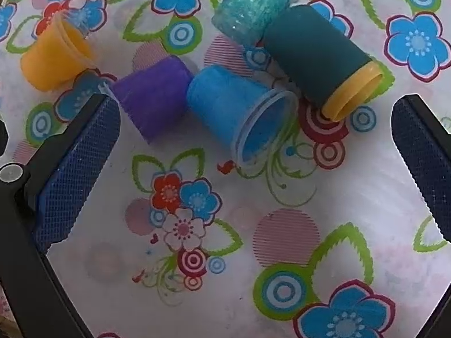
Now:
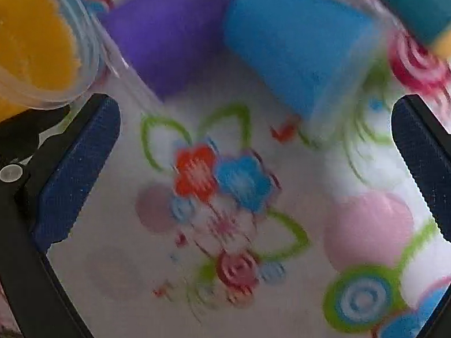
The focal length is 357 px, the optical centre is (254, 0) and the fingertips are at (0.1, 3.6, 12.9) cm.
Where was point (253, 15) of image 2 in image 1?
[206, 90]
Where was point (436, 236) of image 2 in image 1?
[339, 244]
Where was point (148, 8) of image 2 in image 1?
[139, 82]
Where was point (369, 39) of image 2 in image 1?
[283, 106]
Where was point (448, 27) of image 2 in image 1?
[330, 100]
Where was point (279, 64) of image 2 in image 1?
[222, 122]
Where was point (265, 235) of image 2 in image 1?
[212, 238]
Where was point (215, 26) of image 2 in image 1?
[182, 97]
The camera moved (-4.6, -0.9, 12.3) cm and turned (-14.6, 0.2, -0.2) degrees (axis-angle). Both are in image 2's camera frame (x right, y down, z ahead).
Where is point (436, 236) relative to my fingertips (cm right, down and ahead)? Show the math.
Same point in image 1: (339, 244)
Lens distortion: too large to triangulate
Depth ≈ 17.0 cm
Right of the camera ≈ 11.7 cm
Down from the camera ≈ 15.2 cm
From the fingertips = (right, down, depth) - fingertips = (11.7, 15.2, 17.0) - (0.1, 3.6, 12.9) = (11.6, 11.6, 4.1) cm
Between the fingers? no
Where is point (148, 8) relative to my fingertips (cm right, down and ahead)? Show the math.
Same point in image 1: (139, 82)
Lens distortion: too large to triangulate
Depth ≈ 18.5 cm
Right of the camera ≈ -5.7 cm
Down from the camera ≈ 0.5 cm
From the fingertips = (right, down, depth) - fingertips = (-5.7, 0.5, 18.5) - (0.1, 3.6, 12.9) = (-5.8, -3.1, 5.6) cm
Between the fingers? no
